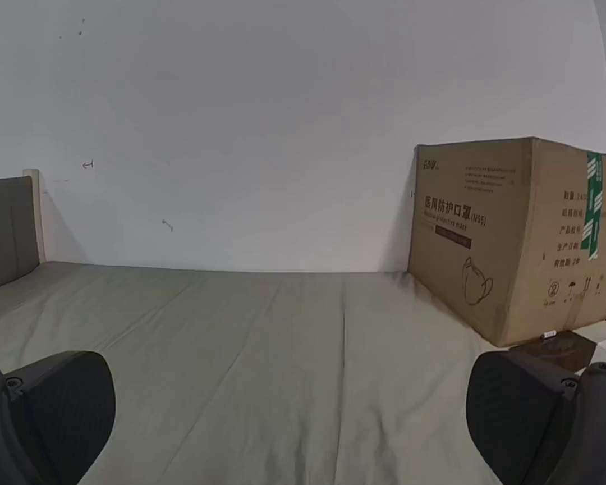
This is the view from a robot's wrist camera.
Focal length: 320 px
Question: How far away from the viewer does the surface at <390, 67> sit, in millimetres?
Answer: Approximately 1039 mm.

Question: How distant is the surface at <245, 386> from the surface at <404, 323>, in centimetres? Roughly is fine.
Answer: Close to 46 cm.

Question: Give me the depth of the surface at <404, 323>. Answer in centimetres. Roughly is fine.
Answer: The surface at <404, 323> sits about 81 cm away.

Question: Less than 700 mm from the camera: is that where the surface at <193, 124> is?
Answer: No

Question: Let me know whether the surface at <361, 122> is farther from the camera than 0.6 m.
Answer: Yes

